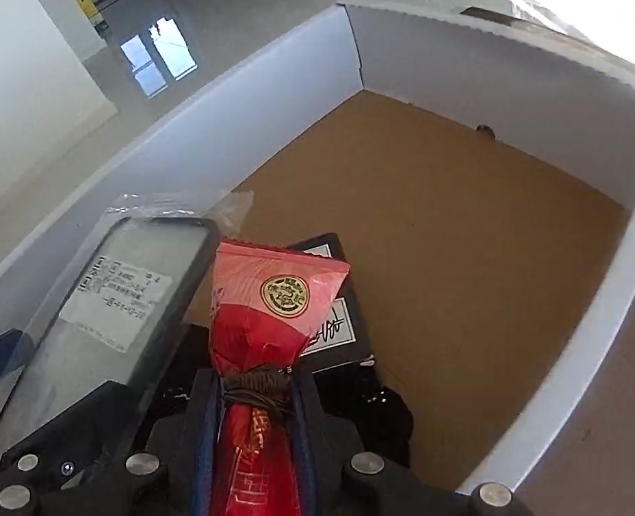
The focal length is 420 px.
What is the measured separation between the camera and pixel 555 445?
18.4 centimetres

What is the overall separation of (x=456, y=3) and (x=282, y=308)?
214.0 centimetres

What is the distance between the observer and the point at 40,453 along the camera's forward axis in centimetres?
9.7

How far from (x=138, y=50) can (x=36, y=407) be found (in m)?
2.844

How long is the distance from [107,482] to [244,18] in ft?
8.565

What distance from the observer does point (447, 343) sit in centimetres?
24.0

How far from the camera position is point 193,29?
2308mm

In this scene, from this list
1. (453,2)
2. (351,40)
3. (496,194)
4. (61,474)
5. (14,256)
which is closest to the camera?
(61,474)

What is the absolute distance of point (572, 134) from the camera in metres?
0.266

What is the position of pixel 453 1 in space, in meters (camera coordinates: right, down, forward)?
(0.713, -1.242, 1.719)

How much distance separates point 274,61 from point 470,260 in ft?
0.717

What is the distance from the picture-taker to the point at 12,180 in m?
1.571

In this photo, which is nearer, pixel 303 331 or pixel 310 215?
pixel 303 331

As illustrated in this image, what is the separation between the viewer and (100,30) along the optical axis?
9.464 ft

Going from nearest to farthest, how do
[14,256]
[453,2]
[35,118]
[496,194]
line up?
[14,256] → [496,194] → [35,118] → [453,2]

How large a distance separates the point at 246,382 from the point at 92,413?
0.177 feet

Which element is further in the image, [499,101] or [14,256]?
[499,101]

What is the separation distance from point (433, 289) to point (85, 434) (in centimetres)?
21.6

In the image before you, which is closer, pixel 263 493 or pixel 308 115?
pixel 263 493

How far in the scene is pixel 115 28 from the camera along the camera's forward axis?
9.787 ft

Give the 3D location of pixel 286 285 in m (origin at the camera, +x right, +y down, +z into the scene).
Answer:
(-0.009, 0.008, 0.128)

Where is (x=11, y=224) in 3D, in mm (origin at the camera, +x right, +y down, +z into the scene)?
(-1342, -164, 1505)

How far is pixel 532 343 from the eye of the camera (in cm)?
22.6
